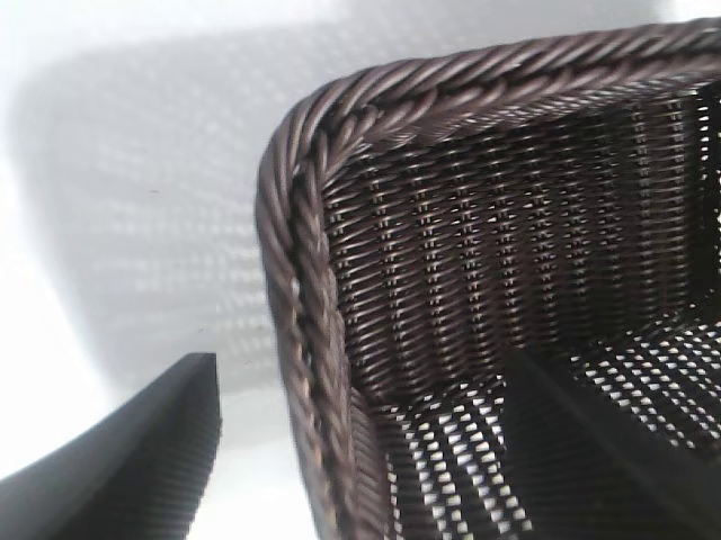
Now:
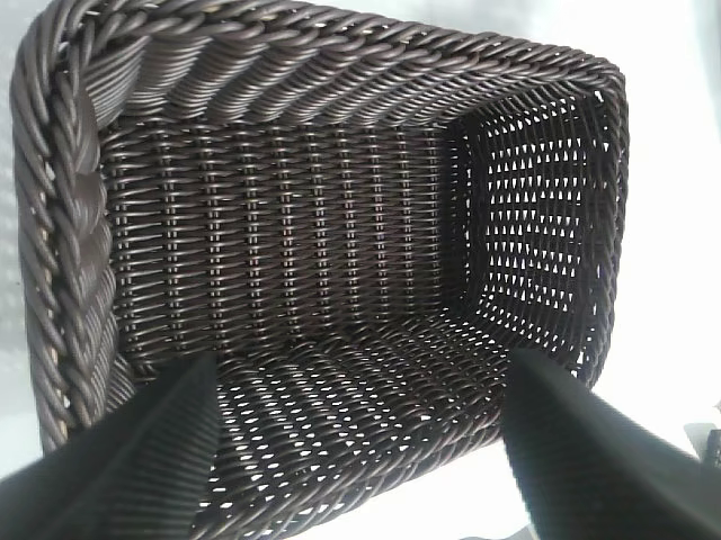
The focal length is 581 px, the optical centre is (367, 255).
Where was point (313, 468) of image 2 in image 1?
hidden
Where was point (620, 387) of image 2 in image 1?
out of view
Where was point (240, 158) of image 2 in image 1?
[455, 178]
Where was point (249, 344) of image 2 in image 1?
[472, 367]
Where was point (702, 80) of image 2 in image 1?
out of view
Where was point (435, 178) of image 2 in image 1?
[680, 159]
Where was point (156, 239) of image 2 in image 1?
[377, 275]
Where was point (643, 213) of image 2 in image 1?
out of view
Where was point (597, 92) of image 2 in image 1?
out of view
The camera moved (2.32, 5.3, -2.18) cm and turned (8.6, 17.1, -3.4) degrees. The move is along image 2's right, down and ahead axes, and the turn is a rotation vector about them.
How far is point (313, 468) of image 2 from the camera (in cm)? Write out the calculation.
In image 1: hidden, so can't triangulate
Estimated depth ~ 23.9 cm
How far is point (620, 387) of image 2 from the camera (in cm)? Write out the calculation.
In image 1: out of view, so can't triangulate
Estimated depth ~ 55.9 cm
